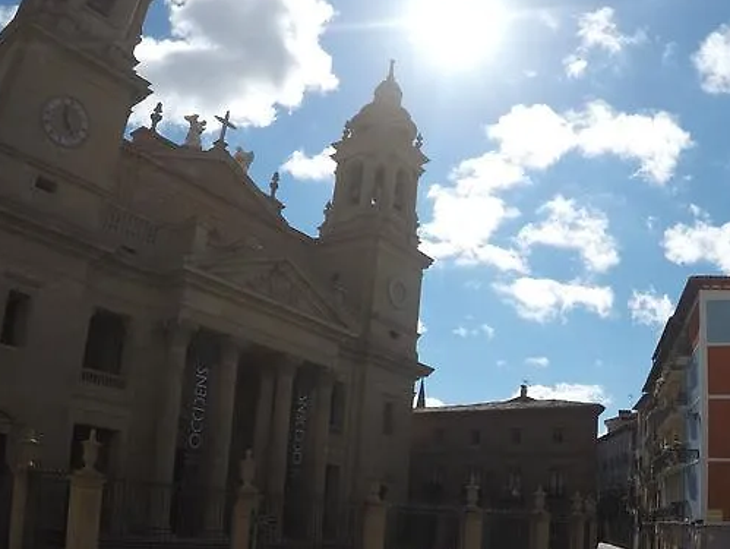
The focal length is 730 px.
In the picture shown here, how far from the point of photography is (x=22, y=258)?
29129 millimetres

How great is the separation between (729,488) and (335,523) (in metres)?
19.6

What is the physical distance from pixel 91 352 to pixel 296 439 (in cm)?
1031

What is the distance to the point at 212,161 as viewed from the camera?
4091cm

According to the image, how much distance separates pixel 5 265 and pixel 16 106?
599 cm

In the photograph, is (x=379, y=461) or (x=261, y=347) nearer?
(x=261, y=347)

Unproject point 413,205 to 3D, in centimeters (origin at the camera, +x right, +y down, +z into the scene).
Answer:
(335, -421, 4840)

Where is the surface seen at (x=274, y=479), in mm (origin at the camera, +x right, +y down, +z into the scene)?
(-4115, 9666, 34541)

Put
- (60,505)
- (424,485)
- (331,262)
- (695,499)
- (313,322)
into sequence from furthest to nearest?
(424,485) → (331,262) → (313,322) → (695,499) → (60,505)

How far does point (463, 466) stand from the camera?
56.9m

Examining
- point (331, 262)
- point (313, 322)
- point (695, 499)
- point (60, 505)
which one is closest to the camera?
point (60, 505)

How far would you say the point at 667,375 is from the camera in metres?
41.1

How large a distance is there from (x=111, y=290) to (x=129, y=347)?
242 cm

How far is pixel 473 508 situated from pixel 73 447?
58.4ft

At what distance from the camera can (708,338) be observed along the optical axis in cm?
3099

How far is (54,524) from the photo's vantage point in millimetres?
21068

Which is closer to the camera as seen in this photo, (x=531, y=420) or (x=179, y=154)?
(x=179, y=154)

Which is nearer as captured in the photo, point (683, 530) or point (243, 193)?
point (683, 530)

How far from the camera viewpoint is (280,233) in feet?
144

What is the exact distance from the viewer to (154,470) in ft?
104

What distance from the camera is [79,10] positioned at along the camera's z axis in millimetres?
33300

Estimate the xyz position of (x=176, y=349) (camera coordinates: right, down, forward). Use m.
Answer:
(-7.66, 3.36, 32.77)

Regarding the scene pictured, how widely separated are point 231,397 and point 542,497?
1544cm
